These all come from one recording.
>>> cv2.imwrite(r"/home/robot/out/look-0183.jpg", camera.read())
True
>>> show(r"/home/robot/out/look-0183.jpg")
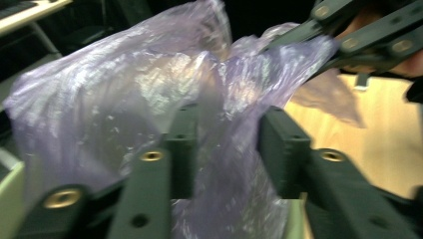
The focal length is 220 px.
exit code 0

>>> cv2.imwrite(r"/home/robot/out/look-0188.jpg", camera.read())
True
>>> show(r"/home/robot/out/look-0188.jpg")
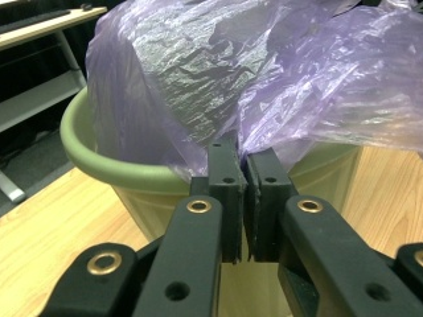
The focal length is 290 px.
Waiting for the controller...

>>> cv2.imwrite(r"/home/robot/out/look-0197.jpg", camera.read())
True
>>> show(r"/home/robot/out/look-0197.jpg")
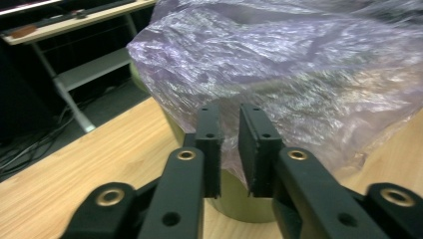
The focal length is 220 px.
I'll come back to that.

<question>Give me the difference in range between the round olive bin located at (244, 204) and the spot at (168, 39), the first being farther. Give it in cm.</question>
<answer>8.5 cm.</answer>
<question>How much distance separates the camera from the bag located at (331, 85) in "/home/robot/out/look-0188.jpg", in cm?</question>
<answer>12.5 cm.</answer>
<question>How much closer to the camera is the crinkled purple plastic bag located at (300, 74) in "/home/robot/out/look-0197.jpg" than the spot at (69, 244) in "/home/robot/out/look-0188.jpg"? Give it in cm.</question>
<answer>23.7 cm.</answer>
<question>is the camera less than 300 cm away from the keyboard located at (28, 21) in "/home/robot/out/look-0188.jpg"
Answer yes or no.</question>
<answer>Yes.</answer>
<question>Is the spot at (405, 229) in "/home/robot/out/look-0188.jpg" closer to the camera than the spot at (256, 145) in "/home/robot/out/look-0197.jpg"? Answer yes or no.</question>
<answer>No.</answer>
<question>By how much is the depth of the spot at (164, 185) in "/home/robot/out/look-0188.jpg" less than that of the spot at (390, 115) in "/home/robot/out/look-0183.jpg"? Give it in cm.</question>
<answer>26.5 cm.</answer>
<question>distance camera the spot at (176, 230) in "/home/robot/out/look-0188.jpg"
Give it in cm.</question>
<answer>6.4 cm.</answer>
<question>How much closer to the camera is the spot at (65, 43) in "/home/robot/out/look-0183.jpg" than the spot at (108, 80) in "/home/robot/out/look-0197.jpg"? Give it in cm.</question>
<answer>41.6 cm.</answer>
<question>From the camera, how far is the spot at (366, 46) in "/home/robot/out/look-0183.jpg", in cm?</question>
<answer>10.9 cm.</answer>
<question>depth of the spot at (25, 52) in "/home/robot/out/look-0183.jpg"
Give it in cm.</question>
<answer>160.9 cm.</answer>
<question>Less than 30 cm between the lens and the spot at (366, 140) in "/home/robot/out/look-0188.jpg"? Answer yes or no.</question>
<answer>Yes.</answer>
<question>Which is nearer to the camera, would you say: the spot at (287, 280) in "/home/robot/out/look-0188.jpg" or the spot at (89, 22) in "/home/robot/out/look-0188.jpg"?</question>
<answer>The spot at (287, 280) in "/home/robot/out/look-0188.jpg".</answer>
